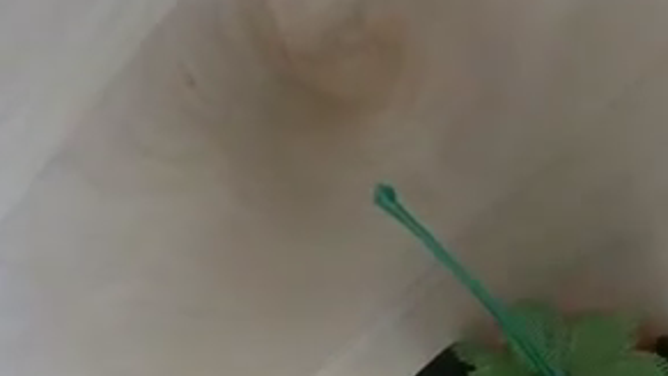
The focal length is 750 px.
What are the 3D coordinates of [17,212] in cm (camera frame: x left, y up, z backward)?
(3.8, -0.3, -10.1)

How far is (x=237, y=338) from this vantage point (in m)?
0.102

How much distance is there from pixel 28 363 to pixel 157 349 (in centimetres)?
1.8

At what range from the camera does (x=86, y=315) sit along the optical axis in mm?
105

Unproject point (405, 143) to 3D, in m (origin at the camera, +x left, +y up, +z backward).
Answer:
(-0.009, 0.005, -0.088)

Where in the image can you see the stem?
(448, 269)

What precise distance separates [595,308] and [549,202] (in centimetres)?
1.6

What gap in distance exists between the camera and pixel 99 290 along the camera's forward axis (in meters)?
0.103

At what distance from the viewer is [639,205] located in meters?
0.085

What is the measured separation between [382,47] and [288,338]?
0.134ft

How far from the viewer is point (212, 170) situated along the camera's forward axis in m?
0.094

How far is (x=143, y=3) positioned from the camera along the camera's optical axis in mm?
86

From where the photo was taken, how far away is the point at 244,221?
3.77 inches

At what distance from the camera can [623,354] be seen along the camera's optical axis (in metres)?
0.088
